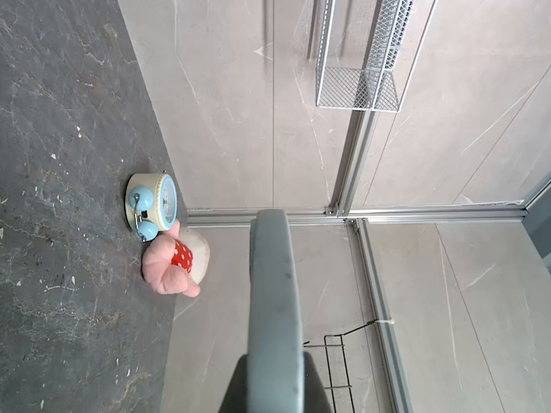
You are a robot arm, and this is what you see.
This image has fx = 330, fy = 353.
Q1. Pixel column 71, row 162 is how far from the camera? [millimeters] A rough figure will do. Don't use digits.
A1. Three hundred forty-four millimetres

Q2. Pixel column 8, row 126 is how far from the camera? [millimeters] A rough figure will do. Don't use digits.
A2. Two hundred sixty millimetres

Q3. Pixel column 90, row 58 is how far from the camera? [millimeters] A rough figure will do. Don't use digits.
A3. Three hundred eighty-one millimetres

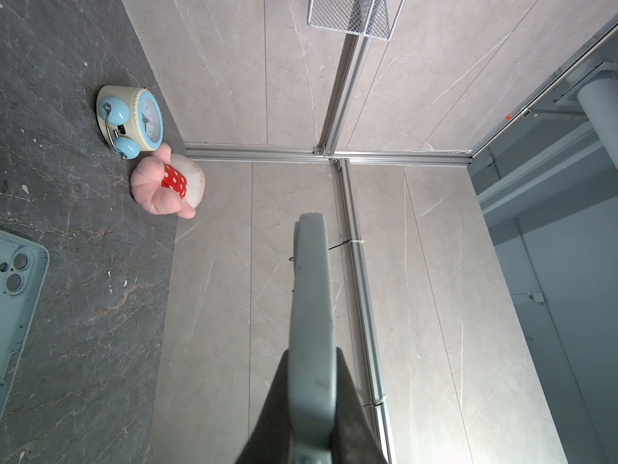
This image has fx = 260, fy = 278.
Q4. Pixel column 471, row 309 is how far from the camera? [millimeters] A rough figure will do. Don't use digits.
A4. Seven hundred thirty-nine millimetres

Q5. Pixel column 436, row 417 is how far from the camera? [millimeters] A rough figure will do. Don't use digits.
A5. Six hundred thirty-five millimetres

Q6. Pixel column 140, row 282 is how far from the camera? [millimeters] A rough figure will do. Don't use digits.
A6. Four hundred sixty-seven millimetres

